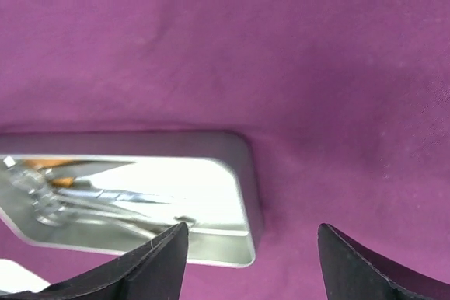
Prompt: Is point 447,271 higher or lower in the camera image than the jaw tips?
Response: Lower

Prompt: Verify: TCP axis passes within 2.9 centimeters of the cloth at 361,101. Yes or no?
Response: No

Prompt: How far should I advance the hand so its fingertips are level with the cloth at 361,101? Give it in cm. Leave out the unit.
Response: 4.5

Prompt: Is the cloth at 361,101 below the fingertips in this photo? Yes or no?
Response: No

